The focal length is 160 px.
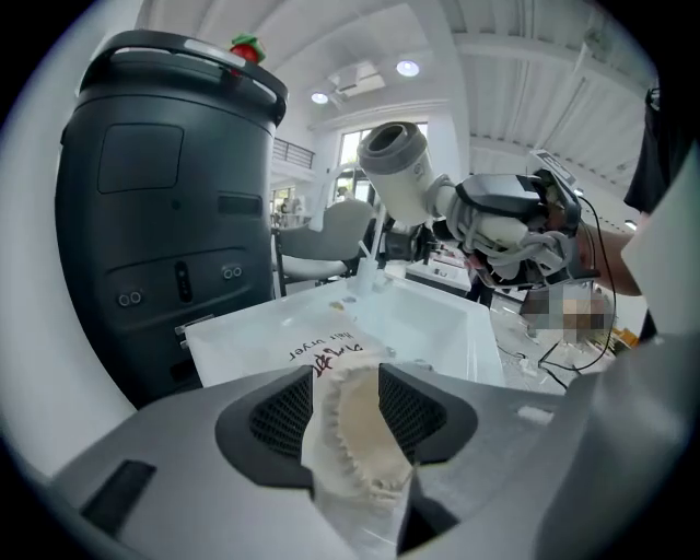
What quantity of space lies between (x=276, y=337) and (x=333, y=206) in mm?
522

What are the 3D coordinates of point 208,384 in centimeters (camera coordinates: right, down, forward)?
(-17.3, 12.8, 14.9)

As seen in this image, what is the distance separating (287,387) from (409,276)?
1.096 m

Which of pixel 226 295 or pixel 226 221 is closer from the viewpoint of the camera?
pixel 226 221

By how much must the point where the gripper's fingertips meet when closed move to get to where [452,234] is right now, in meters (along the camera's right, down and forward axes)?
(0.105, -0.104, 0.049)

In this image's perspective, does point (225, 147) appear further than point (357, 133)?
No

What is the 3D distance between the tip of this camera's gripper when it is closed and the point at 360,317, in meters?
0.345

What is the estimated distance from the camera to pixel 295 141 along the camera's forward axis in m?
5.033

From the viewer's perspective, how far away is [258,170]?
346 mm

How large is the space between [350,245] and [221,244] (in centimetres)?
56.8

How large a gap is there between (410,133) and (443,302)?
548mm

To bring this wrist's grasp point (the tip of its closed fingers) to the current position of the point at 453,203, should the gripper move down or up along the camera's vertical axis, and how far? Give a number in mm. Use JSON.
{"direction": "up", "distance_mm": 128}

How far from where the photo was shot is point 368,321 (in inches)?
18.01

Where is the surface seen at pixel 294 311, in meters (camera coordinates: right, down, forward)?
(-0.116, 0.065, 0.348)

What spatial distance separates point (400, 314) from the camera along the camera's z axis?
0.493m

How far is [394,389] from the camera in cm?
8.9

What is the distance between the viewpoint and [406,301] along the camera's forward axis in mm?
549

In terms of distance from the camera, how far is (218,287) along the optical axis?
0.332m

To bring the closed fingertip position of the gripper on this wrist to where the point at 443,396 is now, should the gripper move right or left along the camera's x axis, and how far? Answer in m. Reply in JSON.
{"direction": "right", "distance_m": 0.035}

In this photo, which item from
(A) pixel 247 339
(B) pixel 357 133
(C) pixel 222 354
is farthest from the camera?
(B) pixel 357 133

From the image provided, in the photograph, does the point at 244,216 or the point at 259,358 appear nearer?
the point at 259,358

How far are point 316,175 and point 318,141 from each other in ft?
4.801

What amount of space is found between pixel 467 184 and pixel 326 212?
56.7cm

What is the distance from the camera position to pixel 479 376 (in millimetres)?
236

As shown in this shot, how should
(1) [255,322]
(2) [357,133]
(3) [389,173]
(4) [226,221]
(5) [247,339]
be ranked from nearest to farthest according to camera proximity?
(3) [389,173] → (5) [247,339] → (1) [255,322] → (4) [226,221] → (2) [357,133]

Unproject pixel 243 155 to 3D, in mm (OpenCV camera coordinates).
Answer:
(-242, -291, 290)

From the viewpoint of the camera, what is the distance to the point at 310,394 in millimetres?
99
